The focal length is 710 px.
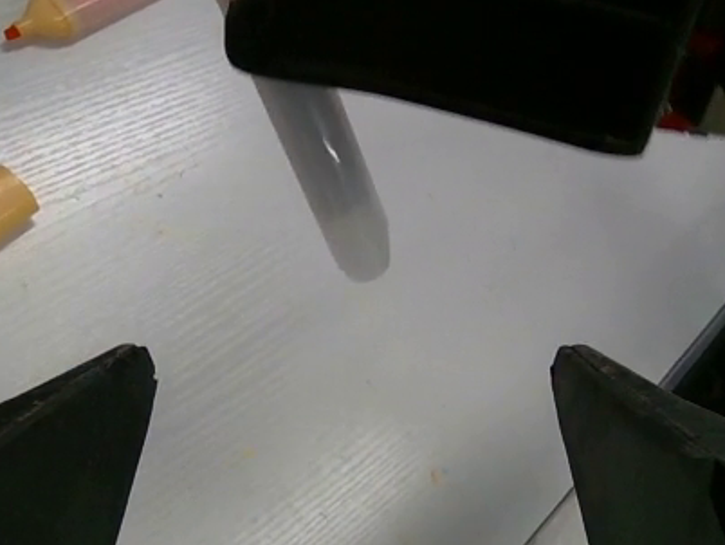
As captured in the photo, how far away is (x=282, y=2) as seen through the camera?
12.7 centimetres

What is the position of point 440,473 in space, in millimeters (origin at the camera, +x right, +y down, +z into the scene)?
(42, 108, 378)

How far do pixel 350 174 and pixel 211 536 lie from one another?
8.55 inches

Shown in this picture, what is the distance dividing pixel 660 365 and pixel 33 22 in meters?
0.431

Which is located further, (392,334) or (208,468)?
(392,334)

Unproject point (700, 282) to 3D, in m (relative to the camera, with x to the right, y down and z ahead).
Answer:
(0.259, 0.007, 0.532)

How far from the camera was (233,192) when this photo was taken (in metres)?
0.355

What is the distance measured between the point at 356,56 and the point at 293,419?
24.3cm

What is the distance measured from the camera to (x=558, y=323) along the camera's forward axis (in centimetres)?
44.6

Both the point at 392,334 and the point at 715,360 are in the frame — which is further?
the point at 715,360

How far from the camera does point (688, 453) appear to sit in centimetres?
8.5

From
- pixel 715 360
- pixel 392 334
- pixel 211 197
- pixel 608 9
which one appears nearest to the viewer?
pixel 608 9

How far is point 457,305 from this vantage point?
1.342ft

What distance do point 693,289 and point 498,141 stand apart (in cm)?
20.0

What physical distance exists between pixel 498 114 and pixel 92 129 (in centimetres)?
25.1

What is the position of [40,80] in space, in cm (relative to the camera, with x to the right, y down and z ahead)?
(-14.4, -8.6, 31.9)

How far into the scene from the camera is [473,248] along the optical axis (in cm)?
42.5

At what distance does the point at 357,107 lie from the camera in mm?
406

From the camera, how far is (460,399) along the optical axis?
1.297ft

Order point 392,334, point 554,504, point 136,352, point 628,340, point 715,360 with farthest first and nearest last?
point 715,360
point 628,340
point 554,504
point 392,334
point 136,352

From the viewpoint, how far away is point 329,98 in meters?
0.148

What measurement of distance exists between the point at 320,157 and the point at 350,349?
224mm

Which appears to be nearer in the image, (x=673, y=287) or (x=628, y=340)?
(x=628, y=340)
